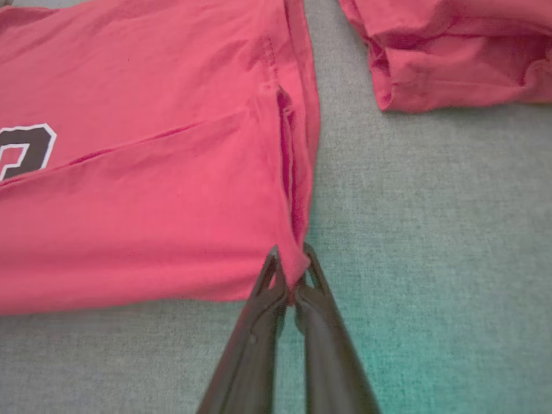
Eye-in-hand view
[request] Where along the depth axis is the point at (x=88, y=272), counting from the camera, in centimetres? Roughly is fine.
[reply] 12cm
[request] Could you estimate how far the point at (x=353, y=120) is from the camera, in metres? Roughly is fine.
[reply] 0.15m
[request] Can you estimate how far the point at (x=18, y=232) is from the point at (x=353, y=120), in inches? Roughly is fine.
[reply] 6in
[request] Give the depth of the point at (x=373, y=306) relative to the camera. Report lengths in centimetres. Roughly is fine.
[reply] 11cm
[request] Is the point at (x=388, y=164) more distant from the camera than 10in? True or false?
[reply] false
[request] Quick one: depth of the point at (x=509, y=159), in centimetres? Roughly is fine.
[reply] 13cm
